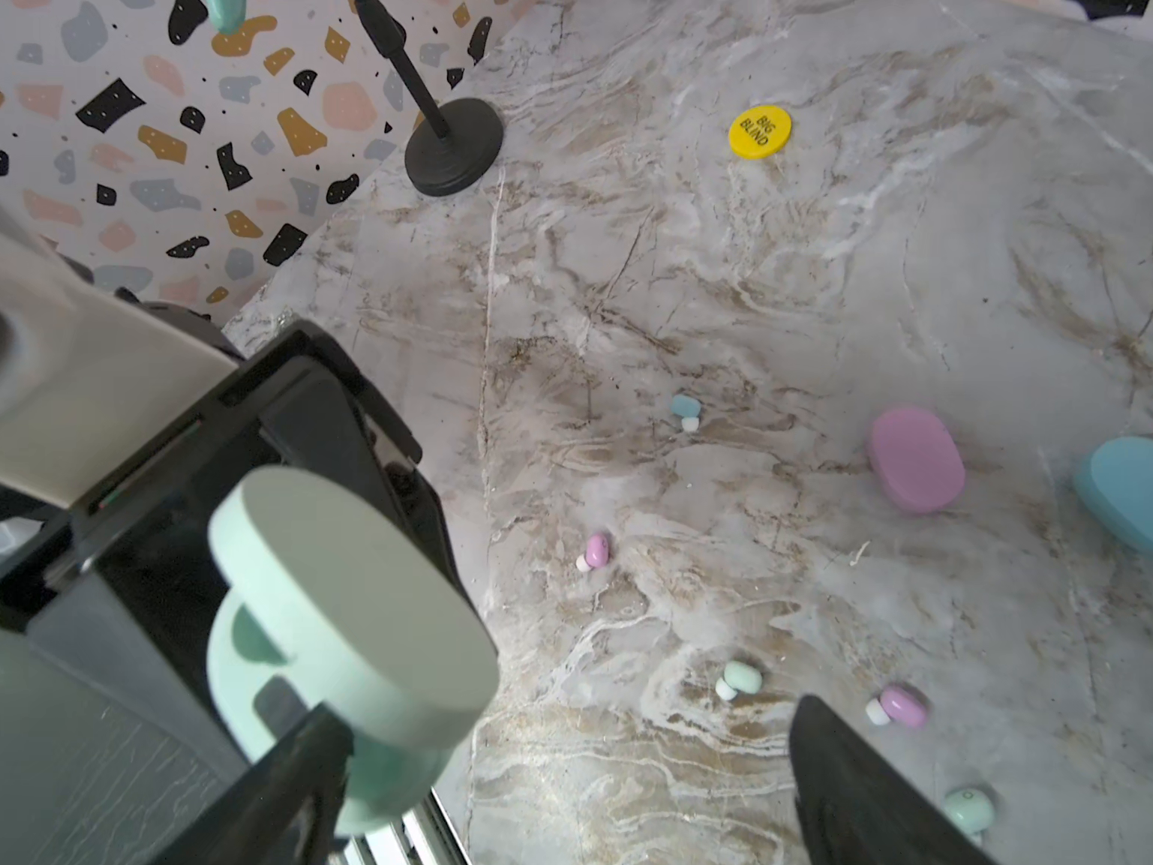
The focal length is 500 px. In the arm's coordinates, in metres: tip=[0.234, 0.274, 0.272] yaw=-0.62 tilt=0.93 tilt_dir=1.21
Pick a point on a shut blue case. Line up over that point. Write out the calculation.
Shut blue case: pixel (1151, 496)
Going straight down, the gripper lands at: (697, 689)
Gap right in the picture ≈ 0.241 m
Gap up in the picture ≈ 0.084 m
Picture right, in the arm's axes = (cos(yaw), sin(yaw)) = (cos(-0.62), sin(-0.62)) = (0.814, -0.581)
Picture up, in the arm's axes = (-sin(yaw), cos(yaw)) = (0.581, 0.814)
Move = gap right × picture right + gap up × picture up = 0.241 × (0.814, -0.581) + 0.084 × (0.581, 0.814) = (0.245, -0.072) m
Target = tip + move = (0.234, 0.274) + (0.245, -0.072) = (0.479, 0.202) m
Length of the move = √(0.245² + (-0.072)²) = 0.255 m
Lined up before the move (within 0.02 m)? 0.255 ≥ 0.02, so no
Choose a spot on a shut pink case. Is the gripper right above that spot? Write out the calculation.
Shut pink case: pixel (917, 458)
Going straight down, the gripper lands at: (697, 689)
Gap right in the picture ≈ 0.143 m
Gap up in the picture ≈ 0.116 m
Picture right, in the arm's axes = (cos(yaw), sin(yaw)) = (cos(-0.62), sin(-0.62)) = (0.814, -0.581)
Picture up, in the arm's axes = (-sin(yaw), cos(yaw)) = (0.581, 0.814)
Move = gap right × picture right + gap up × picture up = 0.143 × (0.814, -0.581) + 0.116 × (0.581, 0.814) = (0.184, 0.011) m
Target = tip + move = (0.234, 0.274) + (0.184, 0.011) = (0.418, 0.285) m
Length of the move = √(0.184² + 0.011²) = 0.184 m
Lined up (within 0.02 m)? 0.184 ≥ 0.02, so no
